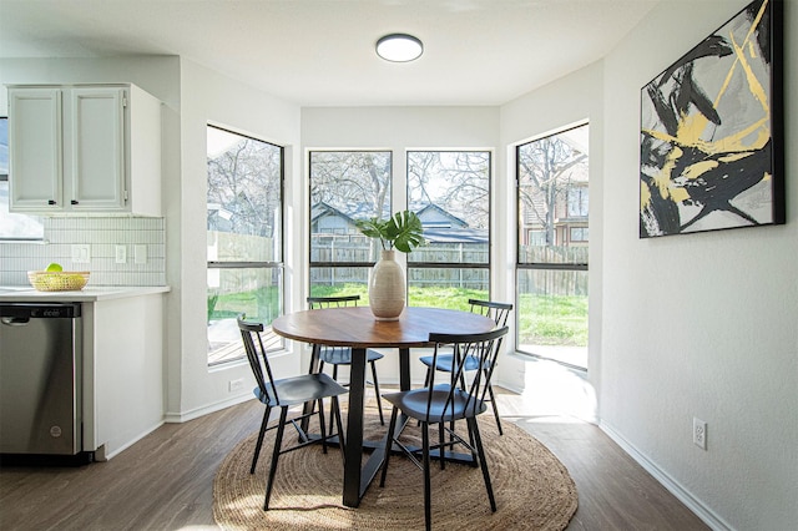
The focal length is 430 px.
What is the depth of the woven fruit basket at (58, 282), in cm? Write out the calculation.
Edge pixels: (28, 279), (88, 280)
True size: about 36.2 cm
Apparent size = sqrt((88 - 28)^2 + (280 - 279)^2) = 60 px
Depth = focal length * true size / apparent size = 430 * 36.2 / 60 = 259.4 cm
